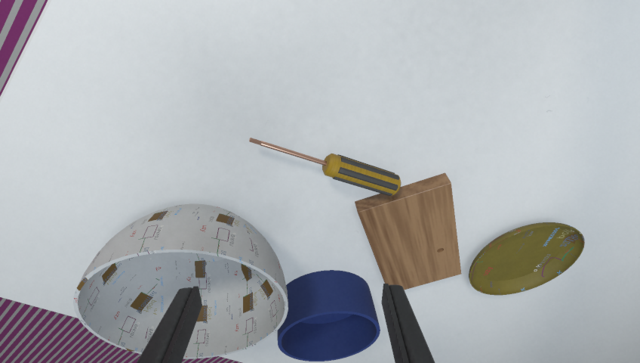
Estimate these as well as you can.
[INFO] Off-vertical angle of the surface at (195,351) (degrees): 2°
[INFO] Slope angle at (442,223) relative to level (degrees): 0°
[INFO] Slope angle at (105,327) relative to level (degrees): 88°
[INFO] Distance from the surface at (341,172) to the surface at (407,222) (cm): 11.2 cm
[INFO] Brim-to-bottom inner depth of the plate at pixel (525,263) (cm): 1.4 cm
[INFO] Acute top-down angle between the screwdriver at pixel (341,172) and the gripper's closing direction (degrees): 25°
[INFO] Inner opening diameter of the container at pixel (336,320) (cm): 12.0 cm
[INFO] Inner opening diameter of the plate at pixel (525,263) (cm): 14.1 cm
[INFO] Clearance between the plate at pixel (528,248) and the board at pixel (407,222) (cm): 1.0 cm
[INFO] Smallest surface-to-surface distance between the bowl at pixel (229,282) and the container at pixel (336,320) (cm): 5.1 cm
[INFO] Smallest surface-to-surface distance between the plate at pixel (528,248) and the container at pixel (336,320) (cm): 12.8 cm
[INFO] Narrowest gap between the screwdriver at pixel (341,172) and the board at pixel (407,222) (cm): 0.9 cm
